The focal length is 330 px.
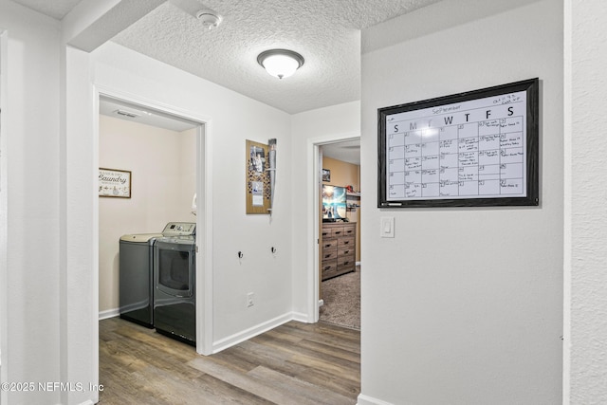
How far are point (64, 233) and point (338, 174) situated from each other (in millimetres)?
6033

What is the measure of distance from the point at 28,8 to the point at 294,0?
150cm

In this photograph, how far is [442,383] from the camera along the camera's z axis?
178cm

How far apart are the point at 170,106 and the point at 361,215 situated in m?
1.72

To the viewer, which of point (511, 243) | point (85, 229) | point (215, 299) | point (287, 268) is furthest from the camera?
point (287, 268)

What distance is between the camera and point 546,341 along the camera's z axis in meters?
1.52

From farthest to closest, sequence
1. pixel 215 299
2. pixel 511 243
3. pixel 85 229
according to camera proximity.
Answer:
pixel 215 299
pixel 85 229
pixel 511 243

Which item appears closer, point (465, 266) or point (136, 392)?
point (465, 266)

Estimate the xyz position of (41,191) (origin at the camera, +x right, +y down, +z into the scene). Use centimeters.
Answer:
(-152, -7, 194)

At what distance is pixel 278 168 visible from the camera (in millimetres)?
3701

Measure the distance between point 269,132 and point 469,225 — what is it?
242cm

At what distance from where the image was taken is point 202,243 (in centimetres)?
292

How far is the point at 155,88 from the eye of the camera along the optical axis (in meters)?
2.54

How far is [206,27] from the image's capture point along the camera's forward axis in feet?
6.81

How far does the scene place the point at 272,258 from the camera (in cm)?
362

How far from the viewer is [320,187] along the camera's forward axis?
3895 millimetres

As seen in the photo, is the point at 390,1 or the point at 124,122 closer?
the point at 390,1

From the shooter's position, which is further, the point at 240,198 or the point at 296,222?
the point at 296,222

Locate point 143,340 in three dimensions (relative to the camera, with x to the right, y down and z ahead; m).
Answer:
(-1.53, 1.32, 3.20)

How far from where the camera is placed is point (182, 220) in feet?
15.2

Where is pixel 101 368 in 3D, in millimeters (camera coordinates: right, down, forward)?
(-1572, 1288, 2598)

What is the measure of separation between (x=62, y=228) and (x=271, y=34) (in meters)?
1.75

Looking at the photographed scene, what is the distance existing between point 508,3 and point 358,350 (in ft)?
8.90
